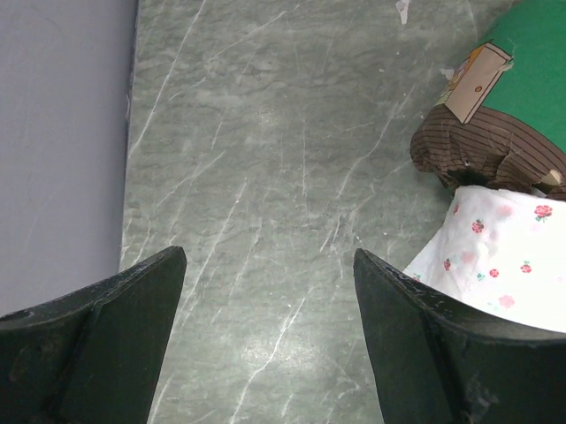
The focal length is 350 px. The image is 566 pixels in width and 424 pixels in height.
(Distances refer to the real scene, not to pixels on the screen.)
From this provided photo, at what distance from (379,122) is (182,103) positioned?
8.04 inches

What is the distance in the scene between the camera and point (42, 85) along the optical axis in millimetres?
285

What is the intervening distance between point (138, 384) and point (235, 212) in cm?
25.9

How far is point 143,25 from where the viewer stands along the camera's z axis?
0.369 m

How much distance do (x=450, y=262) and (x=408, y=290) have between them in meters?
0.199

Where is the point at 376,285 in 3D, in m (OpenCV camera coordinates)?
(0.030, 0.023, 0.111)

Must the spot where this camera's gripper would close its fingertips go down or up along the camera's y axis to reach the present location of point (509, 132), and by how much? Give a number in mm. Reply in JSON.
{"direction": "up", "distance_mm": 74}

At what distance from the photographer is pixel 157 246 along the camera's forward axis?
1.204ft

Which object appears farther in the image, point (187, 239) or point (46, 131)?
point (187, 239)

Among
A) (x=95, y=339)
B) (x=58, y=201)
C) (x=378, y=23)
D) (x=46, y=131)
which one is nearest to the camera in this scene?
(x=95, y=339)

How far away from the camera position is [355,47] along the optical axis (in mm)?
343

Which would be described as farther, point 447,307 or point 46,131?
point 46,131

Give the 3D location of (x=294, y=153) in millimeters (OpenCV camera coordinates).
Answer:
(13, -62, 350)

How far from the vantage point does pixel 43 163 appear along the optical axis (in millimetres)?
292

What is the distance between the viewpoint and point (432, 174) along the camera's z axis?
33.4 cm

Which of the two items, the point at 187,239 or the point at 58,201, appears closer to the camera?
the point at 58,201

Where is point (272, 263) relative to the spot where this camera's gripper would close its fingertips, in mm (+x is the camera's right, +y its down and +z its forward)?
(-11, 31, 203)

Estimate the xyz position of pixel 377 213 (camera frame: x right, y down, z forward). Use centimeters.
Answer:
(9.3, -0.1, 34.0)

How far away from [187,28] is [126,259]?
254 mm

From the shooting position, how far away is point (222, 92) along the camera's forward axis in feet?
1.178

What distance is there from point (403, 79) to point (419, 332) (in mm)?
319

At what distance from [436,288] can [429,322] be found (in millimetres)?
227

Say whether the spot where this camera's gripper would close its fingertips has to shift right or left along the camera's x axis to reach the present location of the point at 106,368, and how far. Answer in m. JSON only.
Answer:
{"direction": "left", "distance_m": 0.045}

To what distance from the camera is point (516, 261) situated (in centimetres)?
23.1

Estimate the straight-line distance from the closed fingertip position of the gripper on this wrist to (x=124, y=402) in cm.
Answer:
7.8

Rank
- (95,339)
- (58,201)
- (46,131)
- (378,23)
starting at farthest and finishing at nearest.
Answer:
(378,23) > (58,201) > (46,131) > (95,339)

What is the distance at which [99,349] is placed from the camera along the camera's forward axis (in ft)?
0.269
